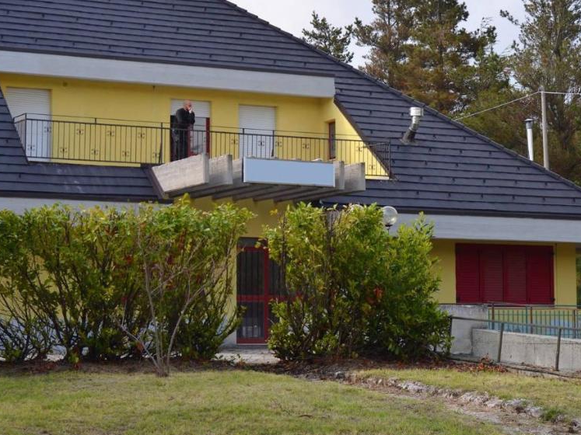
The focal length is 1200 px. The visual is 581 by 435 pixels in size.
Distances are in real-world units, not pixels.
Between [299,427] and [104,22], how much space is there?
1942cm

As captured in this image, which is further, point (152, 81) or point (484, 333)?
point (152, 81)

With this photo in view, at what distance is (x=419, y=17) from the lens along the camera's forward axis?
61.0 meters

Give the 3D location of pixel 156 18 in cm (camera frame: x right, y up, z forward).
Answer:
(-337, 503, 2994)

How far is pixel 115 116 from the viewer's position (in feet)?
91.1

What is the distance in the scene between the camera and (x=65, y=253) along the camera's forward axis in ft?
55.7

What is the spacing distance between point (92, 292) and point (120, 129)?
36.0 feet

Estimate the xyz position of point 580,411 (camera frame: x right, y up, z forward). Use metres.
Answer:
(3.09, -2.07, 12.94)

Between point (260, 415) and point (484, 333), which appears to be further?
point (484, 333)

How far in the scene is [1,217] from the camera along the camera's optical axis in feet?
55.4

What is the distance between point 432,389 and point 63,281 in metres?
5.61

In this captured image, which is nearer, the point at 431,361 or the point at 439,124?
the point at 431,361

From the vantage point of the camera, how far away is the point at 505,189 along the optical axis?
1152 inches

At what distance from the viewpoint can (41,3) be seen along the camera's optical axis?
28756mm

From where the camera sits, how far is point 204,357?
17918 mm

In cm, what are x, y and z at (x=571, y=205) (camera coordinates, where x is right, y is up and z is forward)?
(684, 30, 2949)

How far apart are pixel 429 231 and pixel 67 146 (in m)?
10.5

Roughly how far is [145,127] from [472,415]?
627 inches

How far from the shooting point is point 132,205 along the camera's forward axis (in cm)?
2493

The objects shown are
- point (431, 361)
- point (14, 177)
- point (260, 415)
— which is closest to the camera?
point (260, 415)

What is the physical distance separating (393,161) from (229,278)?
11340 mm

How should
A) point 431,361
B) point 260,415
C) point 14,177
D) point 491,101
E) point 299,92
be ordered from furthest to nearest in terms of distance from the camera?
point 491,101, point 299,92, point 14,177, point 431,361, point 260,415

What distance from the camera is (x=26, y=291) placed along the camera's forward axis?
16991mm
